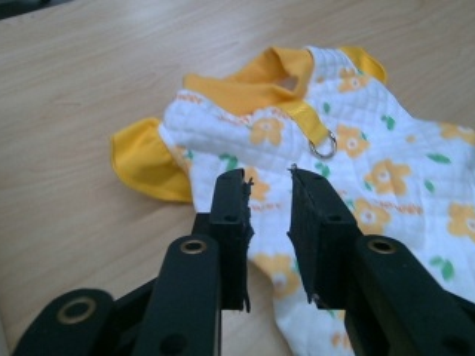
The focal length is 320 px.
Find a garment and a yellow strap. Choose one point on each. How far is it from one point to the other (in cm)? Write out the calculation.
Garment: at (244, 122), depth ~ 22.5 cm
Yellow strap: at (297, 109), depth ~ 23.7 cm
Difference across the image ~ 4.1 cm
Depth difference = 23.7 - 22.5 = 1.2 cm
Straight-line distance = sqrt(difference across the image**2 + depth difference**2) = sqrt(4.1**2 + 1.2**2) = 4.3 cm
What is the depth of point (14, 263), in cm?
19.5
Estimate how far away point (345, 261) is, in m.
0.077
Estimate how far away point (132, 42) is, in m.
0.337
